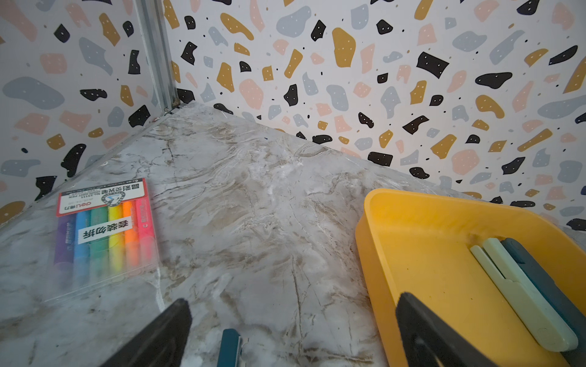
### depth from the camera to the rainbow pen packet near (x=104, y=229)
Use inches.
9.3 in

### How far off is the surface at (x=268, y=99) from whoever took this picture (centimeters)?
45.2 cm

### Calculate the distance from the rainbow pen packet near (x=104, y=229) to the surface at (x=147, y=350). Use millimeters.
238 mm

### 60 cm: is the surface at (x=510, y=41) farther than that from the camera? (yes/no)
No

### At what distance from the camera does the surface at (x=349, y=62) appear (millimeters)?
378 mm

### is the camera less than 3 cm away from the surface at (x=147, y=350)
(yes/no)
No

